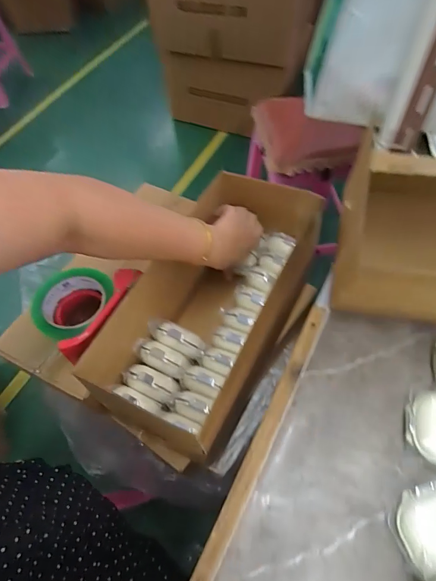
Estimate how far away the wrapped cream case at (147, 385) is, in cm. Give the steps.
Edge pixels: (127, 370), (175, 396)
Physical size ~ 7.6 cm
Apparent size = sqrt((175 - 127)**2 + (396 - 370)**2) = 55 px
Focal length ~ 350 px
Distance = focal length * physical size / apparent size = 350 * 7.6 / 55 = 48.4 cm
